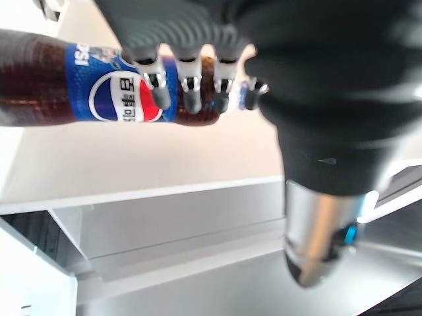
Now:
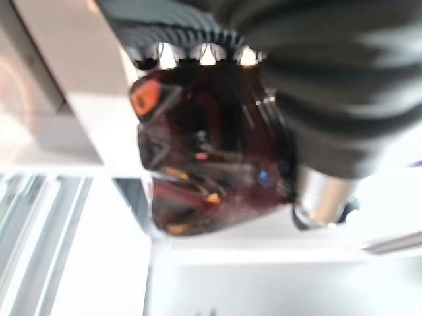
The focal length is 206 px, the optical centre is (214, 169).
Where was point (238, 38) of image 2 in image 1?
on the gripper
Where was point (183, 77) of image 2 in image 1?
moved
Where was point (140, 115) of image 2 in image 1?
moved
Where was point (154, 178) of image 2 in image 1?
moved
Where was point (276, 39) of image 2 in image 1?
on the gripper
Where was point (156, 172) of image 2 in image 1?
moved
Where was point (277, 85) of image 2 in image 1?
on the gripper
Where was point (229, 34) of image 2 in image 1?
on the gripper
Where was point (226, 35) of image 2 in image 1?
on the gripper
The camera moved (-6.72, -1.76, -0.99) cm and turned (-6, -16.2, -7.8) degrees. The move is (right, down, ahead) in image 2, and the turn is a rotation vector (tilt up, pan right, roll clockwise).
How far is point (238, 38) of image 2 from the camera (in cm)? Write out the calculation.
Match in image 1: it moves with the camera, so can't triangulate
Estimated depth ≈ 8.9 cm
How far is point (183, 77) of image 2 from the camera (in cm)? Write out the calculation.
Match in image 1: it moved, so can't triangulate
Estimated depth ≈ 9.5 cm
